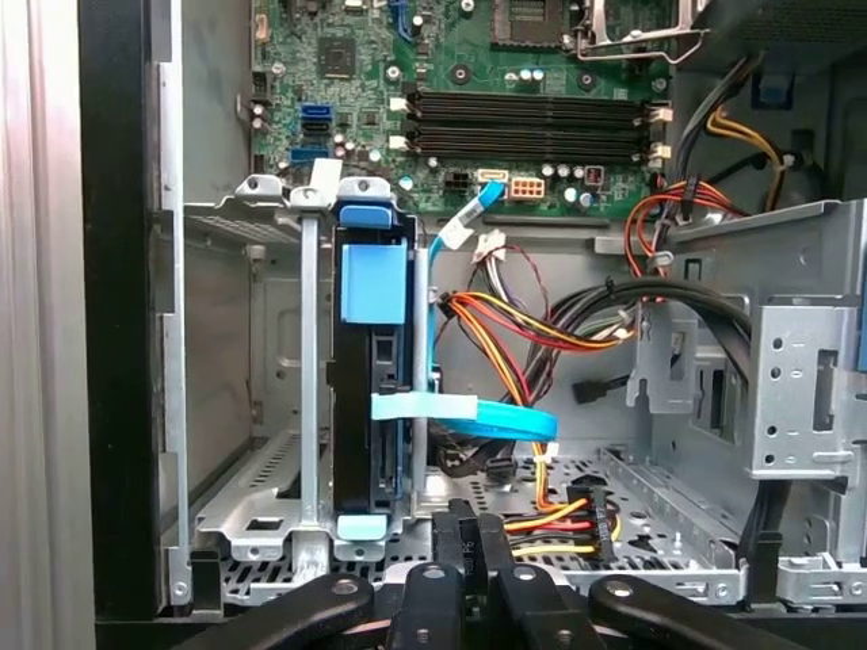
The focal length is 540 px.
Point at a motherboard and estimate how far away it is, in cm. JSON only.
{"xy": [443, 98], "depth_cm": 30.6}
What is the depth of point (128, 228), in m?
0.158
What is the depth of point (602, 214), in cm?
32.1
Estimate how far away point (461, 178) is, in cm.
30.5
